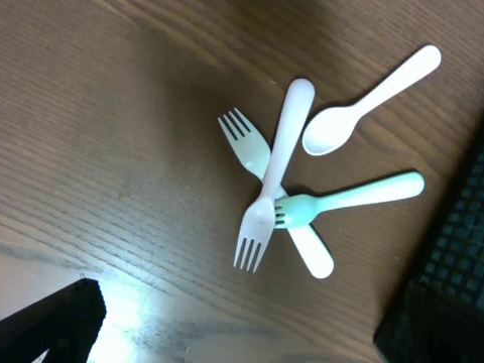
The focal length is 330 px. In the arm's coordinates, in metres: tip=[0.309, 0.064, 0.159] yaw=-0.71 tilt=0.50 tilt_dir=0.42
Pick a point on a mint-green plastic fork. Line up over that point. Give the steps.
Mint-green plastic fork: pixel (299, 208)
Where the gripper would land: (200, 221)
Offset right in the picture ≈ 0.079 m
Offset up in the picture ≈ 0.011 m
Picture right, in the arm's axes = (cos(yaw), sin(yaw)) = (cos(-0.71), sin(-0.71)) = (0.758, -0.652)
Picture up, in the arm's axes = (-sin(yaw), cos(yaw)) = (0.652, 0.758)
Move = offset right * picture right + offset up * picture up = 0.079 * (0.758, -0.652) + 0.011 * (0.652, 0.758) = (0.067, -0.043) m
Goal = tip + move = (0.309, 0.064) + (0.067, -0.043) = (0.376, 0.021) m
Distance to move = sqrt(0.067^2 + (-0.043)^2) = 0.080 m
Lined up already (within 0.02 m)? 0.080 >= 0.02, so no
